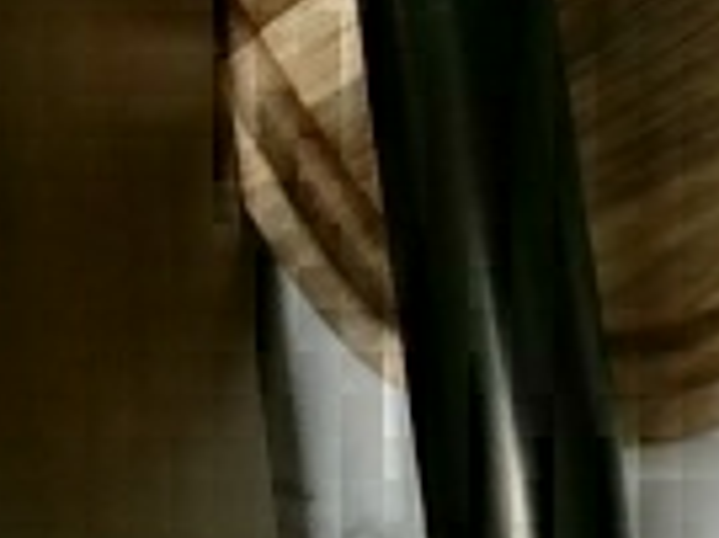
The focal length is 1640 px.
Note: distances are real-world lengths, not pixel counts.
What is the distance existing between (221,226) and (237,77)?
25 millimetres

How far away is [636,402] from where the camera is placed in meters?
0.236

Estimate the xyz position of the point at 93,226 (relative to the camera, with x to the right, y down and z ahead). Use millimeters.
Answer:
(-32, -5, 209)

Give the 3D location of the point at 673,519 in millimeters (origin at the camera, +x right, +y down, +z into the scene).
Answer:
(47, 38, 246)

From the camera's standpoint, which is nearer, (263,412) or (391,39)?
(391,39)

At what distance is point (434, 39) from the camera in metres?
0.175

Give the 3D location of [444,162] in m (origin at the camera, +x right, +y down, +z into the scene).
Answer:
(0.009, -0.011, 0.174)

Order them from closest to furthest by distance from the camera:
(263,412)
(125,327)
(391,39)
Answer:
(391,39)
(125,327)
(263,412)

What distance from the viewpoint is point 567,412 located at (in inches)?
6.70

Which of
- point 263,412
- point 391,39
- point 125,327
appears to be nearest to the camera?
point 391,39

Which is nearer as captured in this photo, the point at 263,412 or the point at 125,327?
the point at 125,327

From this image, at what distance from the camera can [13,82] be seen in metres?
0.195

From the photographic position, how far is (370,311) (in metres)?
0.248

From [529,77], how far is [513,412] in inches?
1.41

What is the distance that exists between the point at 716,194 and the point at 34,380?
97 mm

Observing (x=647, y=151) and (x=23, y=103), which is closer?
(x=23, y=103)

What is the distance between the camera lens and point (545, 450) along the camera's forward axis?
16.9 cm

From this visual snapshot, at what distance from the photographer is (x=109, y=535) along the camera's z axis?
20.2 cm

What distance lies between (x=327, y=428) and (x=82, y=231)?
70 mm

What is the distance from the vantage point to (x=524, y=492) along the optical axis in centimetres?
16.9

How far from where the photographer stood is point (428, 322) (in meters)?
0.174

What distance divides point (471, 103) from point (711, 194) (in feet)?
0.228
